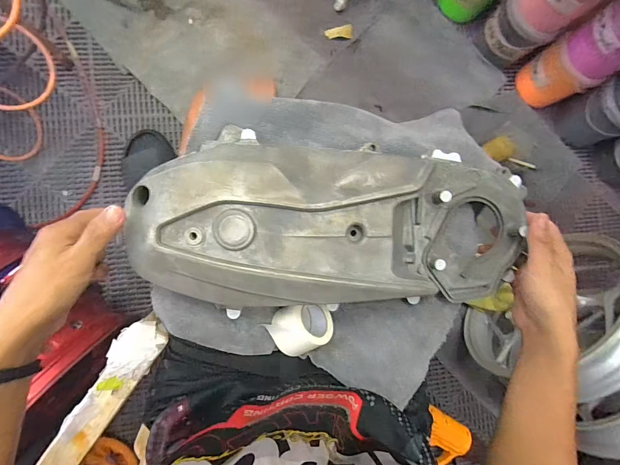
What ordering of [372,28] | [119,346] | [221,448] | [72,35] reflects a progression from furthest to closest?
[372,28] → [72,35] → [119,346] → [221,448]

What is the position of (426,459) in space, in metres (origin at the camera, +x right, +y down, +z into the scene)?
(0.124, 0.240, 0.350)

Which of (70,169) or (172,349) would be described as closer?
(172,349)

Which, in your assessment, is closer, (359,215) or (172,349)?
(359,215)

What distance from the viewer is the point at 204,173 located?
0.995 feet

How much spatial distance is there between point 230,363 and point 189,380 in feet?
0.17

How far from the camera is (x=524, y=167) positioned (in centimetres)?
90.0

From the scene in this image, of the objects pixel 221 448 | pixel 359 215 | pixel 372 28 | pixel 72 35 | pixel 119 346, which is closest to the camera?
pixel 221 448

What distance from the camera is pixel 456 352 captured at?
899 mm

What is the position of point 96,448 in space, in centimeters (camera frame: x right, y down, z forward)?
(-47.6, 48.1, 73.6)

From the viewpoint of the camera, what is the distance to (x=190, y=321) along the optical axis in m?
0.37

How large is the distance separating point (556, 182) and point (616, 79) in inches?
11.27

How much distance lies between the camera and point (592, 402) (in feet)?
2.17

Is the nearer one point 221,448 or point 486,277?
point 221,448

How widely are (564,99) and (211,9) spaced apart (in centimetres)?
98.5

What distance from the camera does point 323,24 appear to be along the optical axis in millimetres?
910

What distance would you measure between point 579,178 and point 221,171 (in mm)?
1100

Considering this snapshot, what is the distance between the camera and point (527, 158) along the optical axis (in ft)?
3.22

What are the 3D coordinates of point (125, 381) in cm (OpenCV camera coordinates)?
(-20.8, 16.7, 37.2)

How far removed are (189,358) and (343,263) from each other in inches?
8.25

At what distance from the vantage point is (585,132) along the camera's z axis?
0.91 meters

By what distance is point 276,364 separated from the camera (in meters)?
0.39

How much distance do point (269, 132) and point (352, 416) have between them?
0.32 metres
